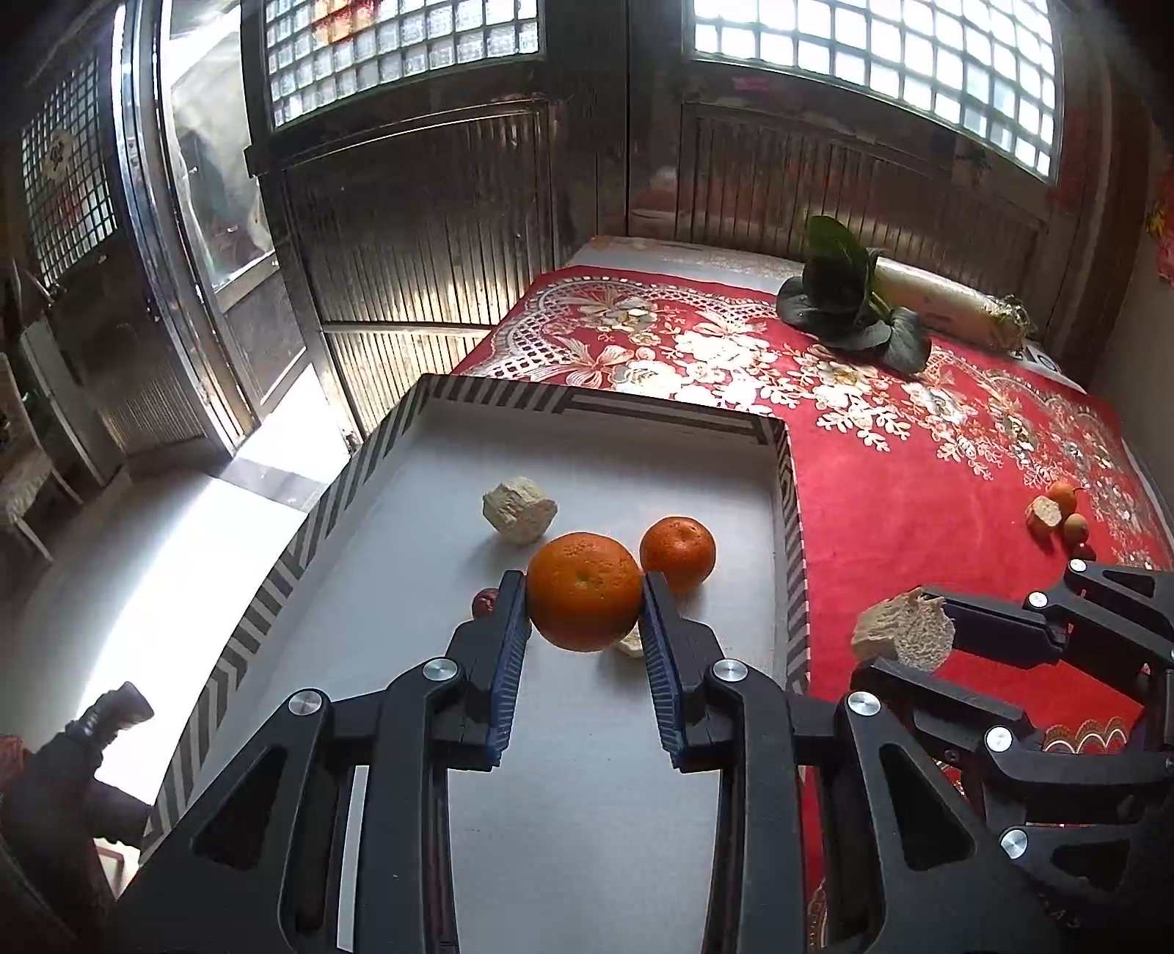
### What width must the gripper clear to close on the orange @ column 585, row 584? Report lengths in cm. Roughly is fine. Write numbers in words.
three centimetres

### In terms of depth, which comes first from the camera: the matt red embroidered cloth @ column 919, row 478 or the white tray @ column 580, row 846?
the white tray

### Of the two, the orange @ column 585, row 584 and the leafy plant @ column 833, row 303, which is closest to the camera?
the orange

